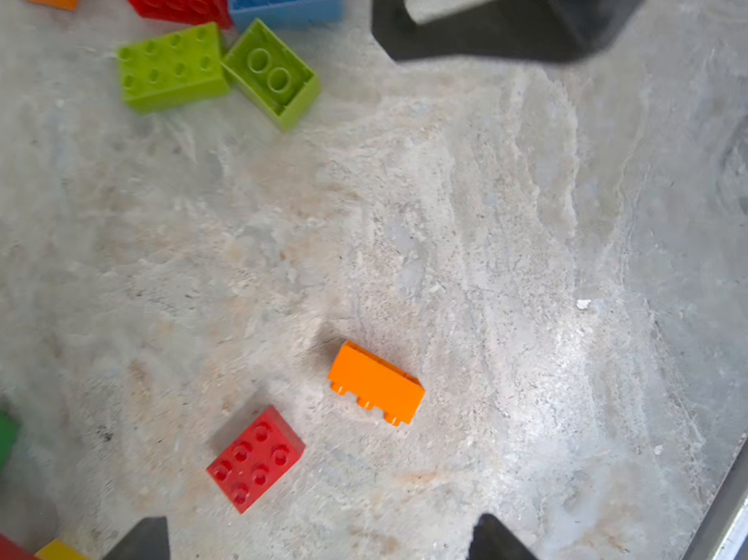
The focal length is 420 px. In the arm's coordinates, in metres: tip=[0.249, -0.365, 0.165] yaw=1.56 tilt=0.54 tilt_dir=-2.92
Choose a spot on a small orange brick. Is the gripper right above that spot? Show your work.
Small orange brick: pixel (376, 382)
Going straight down, the gripper lands at: (356, 397)
Offset right in the image ≈ 0.011 m
Offset up in the image ≈ 0.012 m
Image right, in the arm's axes = (cos(yaw), sin(yaw)) = (cos(1.56), sin(1.56)) = (0.011, 1.000)
Image up, in the arm's axes = (-sin(yaw), cos(yaw)) = (-1.000, 0.011)
Move = offset right × image right + offset up × image up = 0.011 × (0.011, 1.000) + 0.012 × (-1.000, 0.011) = (-0.012, 0.011) m
New position = tip + move = (0.249, -0.365) + (-0.012, 0.011) = (0.237, -0.354) m
Distance to move = √((-0.012)² + 0.011²) = 0.016 m
Lined up (within 0.02 m)? 0.016 < 0.02, so yes
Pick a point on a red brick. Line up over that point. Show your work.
Red brick: pixel (255, 457)
Going straight down, the gripper lands at: (356, 397)
Offset right in the image ≈ -0.056 m
Offset up in the image ≈ -0.029 m
Image right, in the arm's axes = (cos(yaw), sin(yaw)) = (cos(1.56), sin(1.56)) = (0.011, 1.000)
Image up, in the arm's axes = (-sin(yaw), cos(yaw)) = (-1.000, 0.011)
Move = offset right × image right + offset up × image up = -0.056 × (0.011, 1.000) + (-0.029) × (-1.000, 0.011) = (0.028, -0.056) m
New position = tip + move = (0.249, -0.365) + (0.028, -0.056) = (0.277, -0.421) m
Distance to move = √(0.028² + (-0.056)²) = 0.063 m
Lined up before moving (within 0.02 m)? 0.063 ≥ 0.02, so no
